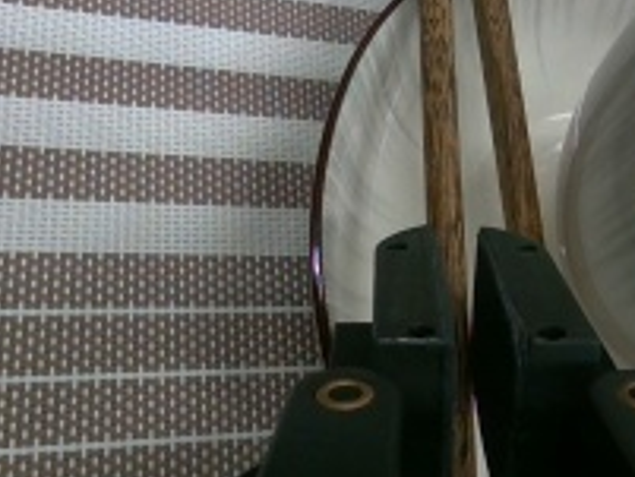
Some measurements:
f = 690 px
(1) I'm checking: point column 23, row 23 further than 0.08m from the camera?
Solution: Yes
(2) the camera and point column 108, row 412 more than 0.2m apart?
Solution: No
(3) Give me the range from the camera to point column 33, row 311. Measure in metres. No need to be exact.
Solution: 0.14m
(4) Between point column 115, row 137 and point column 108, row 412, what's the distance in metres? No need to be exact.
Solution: 0.06m
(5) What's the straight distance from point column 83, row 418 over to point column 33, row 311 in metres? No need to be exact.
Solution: 0.02m
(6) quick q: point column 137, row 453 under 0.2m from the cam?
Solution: Yes
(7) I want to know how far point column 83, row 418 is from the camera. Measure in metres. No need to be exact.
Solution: 0.13m
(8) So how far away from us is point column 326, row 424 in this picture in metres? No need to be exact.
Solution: 0.07m
